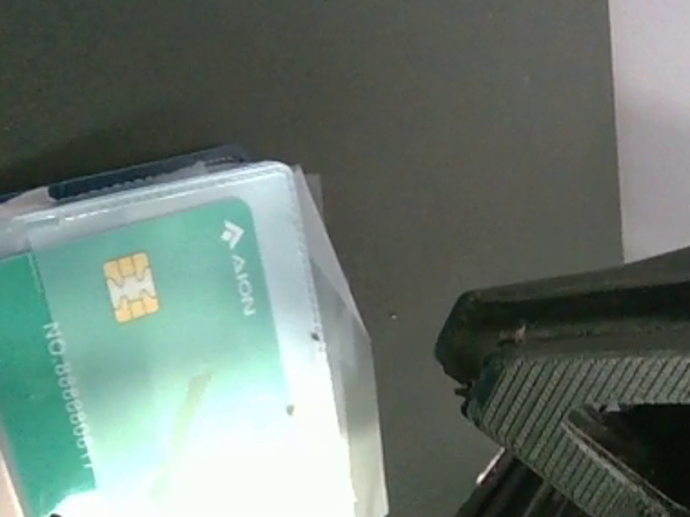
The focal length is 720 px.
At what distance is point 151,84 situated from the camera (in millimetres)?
151

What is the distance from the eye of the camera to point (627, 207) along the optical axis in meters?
0.653

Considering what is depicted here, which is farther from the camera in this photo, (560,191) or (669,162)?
(669,162)

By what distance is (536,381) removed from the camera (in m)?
0.121

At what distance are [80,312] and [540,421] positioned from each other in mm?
80

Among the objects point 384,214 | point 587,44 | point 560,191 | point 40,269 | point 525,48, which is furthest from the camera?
point 587,44

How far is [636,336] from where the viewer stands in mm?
123

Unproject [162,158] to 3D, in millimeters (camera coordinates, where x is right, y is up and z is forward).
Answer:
(-39, 21, 153)

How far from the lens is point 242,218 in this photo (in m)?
0.137

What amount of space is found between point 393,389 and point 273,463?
105mm

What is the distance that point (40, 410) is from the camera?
4.27 inches

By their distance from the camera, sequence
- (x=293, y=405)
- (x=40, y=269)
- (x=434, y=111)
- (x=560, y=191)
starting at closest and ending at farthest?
1. (x=40, y=269)
2. (x=293, y=405)
3. (x=434, y=111)
4. (x=560, y=191)

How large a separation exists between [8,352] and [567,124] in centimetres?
40.6

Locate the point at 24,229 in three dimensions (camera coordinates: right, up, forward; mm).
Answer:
(-51, 5, 110)

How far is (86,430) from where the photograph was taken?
4.50 inches

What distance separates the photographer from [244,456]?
0.137 m

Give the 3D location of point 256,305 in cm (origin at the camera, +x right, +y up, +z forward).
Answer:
(-1.7, -0.9, 13.9)

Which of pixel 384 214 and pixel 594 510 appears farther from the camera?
pixel 384 214

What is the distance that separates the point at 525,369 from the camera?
12.0cm

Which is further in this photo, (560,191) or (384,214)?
(560,191)

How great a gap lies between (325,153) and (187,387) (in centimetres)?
10.2

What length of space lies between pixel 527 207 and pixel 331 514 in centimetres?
26.1

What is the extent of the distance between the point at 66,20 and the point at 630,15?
0.587 metres
